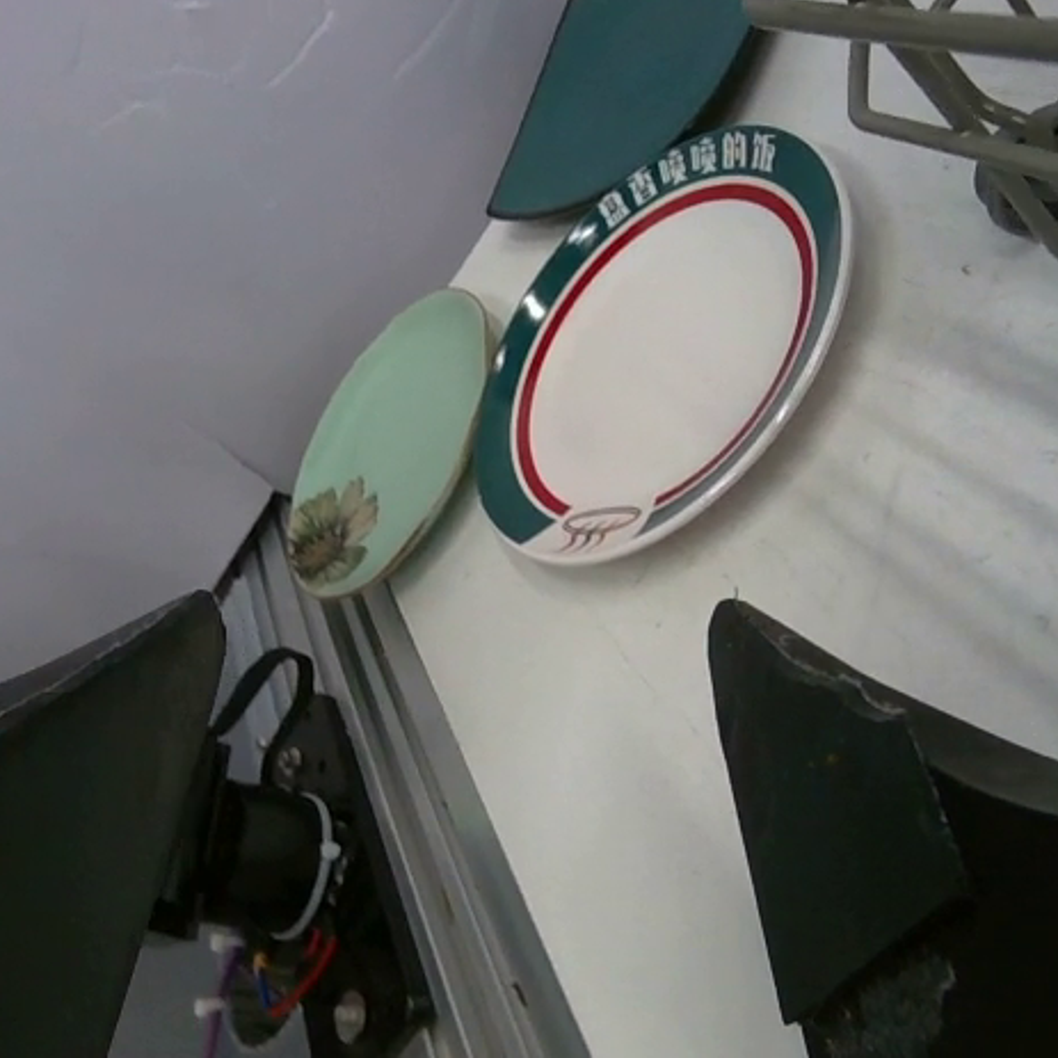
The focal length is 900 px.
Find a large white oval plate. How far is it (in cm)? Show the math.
Position in the image: (666, 343)
Endpoints: (511, 543), (812, 152)
Size in the image = √((812 − 511)² + (543 − 152)²) = 493 px
Physical size ≈ 19.2 cm
Distance = focal length × physical size ÷ size in the image = 900 × 19.2 ÷ 493 = 35.1 cm
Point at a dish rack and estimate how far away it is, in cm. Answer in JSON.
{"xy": [1045, 156], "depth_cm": 17.1}
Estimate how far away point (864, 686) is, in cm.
10.5
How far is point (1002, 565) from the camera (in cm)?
24.3
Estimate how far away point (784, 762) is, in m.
0.113
